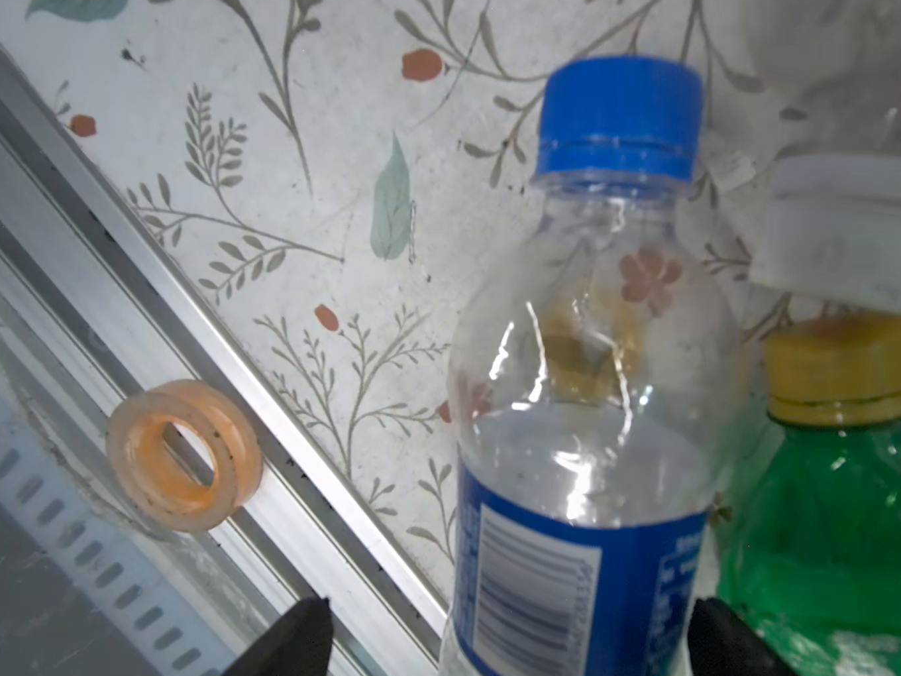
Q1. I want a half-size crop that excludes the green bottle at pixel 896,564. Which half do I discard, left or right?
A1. Right.

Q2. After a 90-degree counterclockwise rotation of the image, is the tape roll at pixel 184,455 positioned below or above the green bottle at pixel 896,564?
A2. Below.

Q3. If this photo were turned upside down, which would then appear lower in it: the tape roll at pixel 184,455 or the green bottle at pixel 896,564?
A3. The tape roll.

